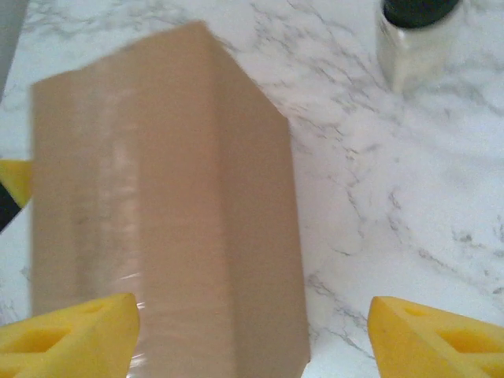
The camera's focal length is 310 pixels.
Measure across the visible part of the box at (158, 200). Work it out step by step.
Physical span ≈ 19.8 cm
Edge pixels: (33, 200), (295, 200)
Span in pixels = 295 − 33 = 262 px
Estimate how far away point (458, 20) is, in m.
0.189
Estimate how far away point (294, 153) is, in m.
0.304
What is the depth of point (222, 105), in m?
0.159
